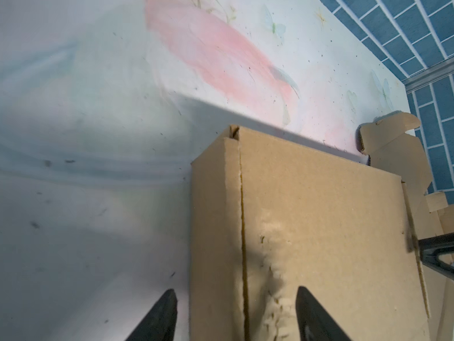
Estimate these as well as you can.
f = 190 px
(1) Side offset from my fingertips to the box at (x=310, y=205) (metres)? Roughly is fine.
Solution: 0.06 metres to the right, approximately.
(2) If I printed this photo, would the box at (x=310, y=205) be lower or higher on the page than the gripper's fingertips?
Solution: In the photo, the box at (x=310, y=205) appears higher than the gripper's fingertips.
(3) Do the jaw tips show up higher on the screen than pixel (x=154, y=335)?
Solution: Yes.
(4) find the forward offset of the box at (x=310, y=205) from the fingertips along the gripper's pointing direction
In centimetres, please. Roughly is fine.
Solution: About 6 centimetres along the axis.
